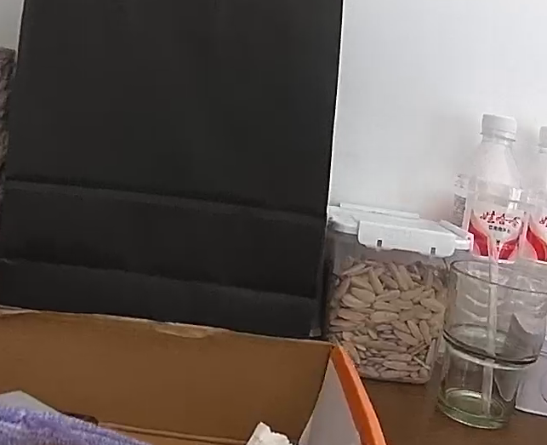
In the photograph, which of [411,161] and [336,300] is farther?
[411,161]

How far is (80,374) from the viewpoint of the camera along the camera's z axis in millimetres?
348

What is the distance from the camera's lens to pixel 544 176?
54.3 cm

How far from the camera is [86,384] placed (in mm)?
349

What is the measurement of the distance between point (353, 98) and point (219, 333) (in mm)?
306

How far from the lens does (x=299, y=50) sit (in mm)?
453

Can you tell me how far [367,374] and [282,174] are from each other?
0.174m

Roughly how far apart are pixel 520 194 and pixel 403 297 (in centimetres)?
15.6

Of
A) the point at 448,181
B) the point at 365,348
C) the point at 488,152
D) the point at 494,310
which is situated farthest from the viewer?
the point at 448,181

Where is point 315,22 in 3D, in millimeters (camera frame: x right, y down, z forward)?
(35, -146, 448)

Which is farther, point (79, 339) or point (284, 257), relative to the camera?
point (284, 257)

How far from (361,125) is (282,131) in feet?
0.455

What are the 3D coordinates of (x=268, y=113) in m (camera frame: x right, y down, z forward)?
(-0.002, -0.080, 0.462)

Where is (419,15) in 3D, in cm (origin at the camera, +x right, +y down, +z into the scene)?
(14.3, -19.3, 56.2)

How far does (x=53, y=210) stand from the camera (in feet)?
1.557

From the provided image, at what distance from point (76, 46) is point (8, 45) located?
146 mm

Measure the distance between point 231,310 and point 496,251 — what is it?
9.23 inches

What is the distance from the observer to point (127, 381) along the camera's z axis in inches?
13.74

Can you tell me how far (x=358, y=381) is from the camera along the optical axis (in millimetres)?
296

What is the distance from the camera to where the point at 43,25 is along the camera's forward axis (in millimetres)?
463

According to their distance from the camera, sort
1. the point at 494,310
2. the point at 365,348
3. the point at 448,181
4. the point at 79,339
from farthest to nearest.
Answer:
the point at 448,181 → the point at 365,348 → the point at 494,310 → the point at 79,339

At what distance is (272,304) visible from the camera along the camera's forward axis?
48.0cm
